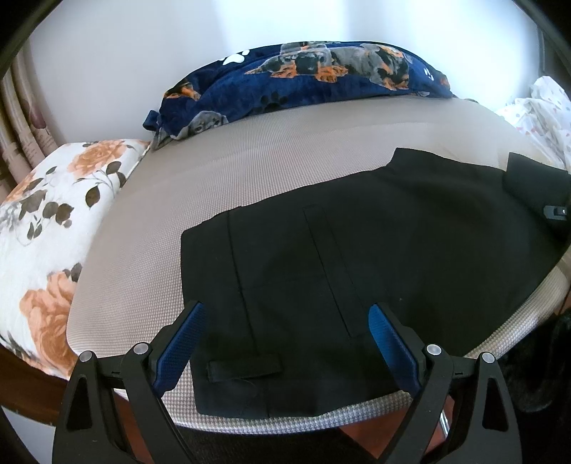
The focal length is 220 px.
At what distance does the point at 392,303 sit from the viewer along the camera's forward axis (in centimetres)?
14.3

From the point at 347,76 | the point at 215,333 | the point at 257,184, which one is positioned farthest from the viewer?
the point at 347,76

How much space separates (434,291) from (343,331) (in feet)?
0.264

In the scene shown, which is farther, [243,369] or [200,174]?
[200,174]

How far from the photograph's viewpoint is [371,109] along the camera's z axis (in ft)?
1.302

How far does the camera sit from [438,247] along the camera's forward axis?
0.162 metres

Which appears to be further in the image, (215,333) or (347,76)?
(347,76)

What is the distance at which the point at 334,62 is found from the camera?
1.254ft

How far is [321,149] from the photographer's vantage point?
1.013 ft

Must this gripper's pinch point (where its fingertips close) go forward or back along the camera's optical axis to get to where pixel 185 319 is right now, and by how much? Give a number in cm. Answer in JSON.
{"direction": "back", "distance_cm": 4.0}

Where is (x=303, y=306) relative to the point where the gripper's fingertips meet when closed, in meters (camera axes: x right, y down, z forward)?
(0.012, 0.010, 0.018)

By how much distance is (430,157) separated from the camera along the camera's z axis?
0.232m

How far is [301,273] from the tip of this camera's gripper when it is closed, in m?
0.035

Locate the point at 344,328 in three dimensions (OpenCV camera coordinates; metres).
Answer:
(0.040, 0.059, 0.137)

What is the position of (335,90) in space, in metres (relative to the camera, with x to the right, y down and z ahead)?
(0.117, -0.354, 0.417)

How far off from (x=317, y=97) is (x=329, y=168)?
284 millimetres

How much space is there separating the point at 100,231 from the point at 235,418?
39.1 centimetres

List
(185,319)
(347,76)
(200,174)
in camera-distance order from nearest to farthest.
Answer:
(185,319)
(200,174)
(347,76)

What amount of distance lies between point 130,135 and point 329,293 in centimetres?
79.1

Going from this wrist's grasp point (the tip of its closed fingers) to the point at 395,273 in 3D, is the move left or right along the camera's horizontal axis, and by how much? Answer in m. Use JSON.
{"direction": "right", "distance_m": 0.086}

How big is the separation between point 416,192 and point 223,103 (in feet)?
1.444

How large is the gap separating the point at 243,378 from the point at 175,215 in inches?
9.14

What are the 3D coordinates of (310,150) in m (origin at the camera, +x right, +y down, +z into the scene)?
(0.037, -0.137, 0.310)

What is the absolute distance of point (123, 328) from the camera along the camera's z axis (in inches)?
6.97

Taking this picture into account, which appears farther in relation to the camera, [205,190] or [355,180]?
[205,190]

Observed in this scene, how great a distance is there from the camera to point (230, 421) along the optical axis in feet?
0.374

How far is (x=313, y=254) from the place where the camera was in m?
0.170
